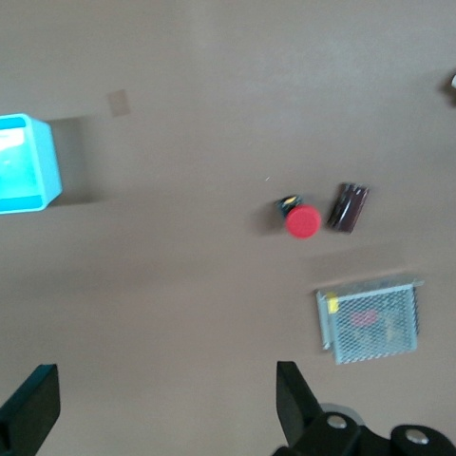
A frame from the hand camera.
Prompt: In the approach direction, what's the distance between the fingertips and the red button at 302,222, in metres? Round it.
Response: around 0.26 m

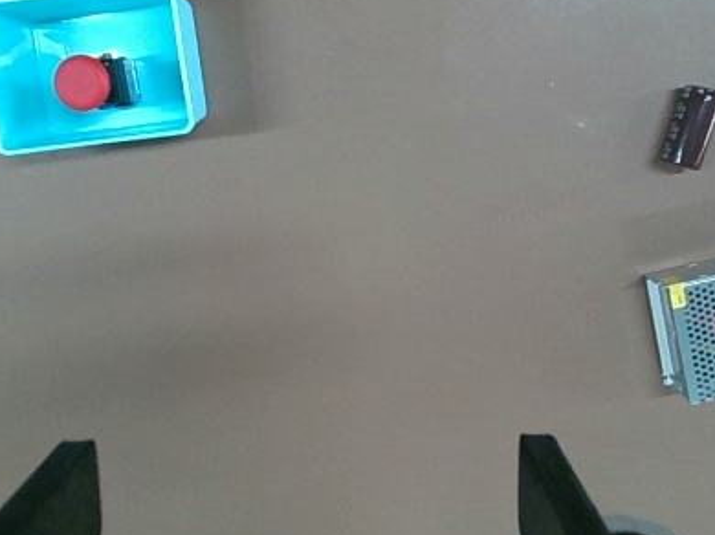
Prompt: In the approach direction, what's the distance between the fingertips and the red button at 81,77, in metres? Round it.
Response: around 0.33 m

